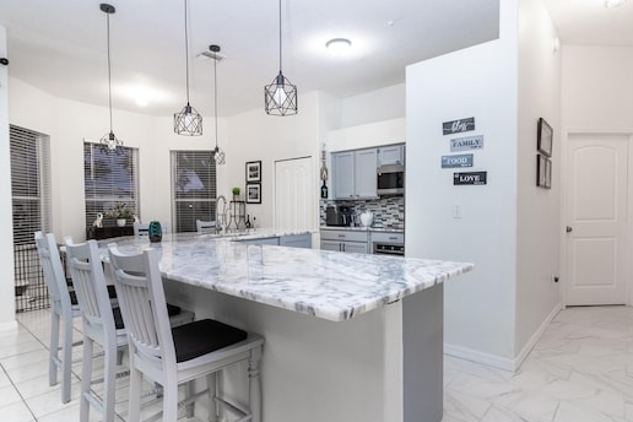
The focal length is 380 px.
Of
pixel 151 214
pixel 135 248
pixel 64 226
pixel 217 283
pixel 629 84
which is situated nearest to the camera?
pixel 217 283

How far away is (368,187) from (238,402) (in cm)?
381

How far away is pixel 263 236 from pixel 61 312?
6.18 ft

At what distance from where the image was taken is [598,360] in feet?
8.99

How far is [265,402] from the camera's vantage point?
1677 mm

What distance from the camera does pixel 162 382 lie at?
1.39 metres

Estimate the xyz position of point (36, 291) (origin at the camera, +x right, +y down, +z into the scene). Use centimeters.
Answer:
(-350, 101, 478)

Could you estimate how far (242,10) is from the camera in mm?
3442

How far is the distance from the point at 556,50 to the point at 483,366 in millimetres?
3212

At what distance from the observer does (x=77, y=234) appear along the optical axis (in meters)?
5.93

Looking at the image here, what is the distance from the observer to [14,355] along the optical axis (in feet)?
10.1

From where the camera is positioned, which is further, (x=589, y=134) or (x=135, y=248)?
(x=589, y=134)

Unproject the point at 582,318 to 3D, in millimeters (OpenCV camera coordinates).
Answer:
(2754, 1115, 3816)

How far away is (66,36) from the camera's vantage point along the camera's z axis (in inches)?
154

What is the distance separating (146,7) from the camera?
339 centimetres

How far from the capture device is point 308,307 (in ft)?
3.30

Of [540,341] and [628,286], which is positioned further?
[628,286]

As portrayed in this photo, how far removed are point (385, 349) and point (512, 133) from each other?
81.6 inches

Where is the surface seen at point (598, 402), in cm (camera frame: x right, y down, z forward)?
(165, 113, 213)

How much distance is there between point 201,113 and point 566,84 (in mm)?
5399

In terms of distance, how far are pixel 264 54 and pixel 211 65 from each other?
742mm

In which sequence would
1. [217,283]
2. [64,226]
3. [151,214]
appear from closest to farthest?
[217,283]
[64,226]
[151,214]
